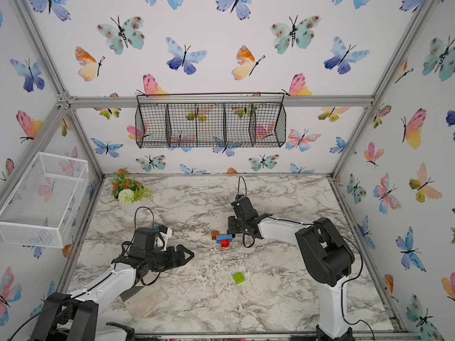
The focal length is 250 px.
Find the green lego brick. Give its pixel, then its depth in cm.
(239, 278), 89.1 cm
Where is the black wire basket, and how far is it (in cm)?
(175, 119), 99.9 cm
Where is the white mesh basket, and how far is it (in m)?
(46, 196), 0.888 m
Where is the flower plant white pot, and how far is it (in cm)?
(131, 194), 94.0 cm
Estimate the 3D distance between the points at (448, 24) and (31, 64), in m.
1.299
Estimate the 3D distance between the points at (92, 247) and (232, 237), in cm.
56.0
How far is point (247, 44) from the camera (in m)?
0.825
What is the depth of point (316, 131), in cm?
108.0
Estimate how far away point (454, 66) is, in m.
0.664
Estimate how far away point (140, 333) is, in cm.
79.1
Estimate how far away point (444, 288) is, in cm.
69.4
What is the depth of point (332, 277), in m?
0.542
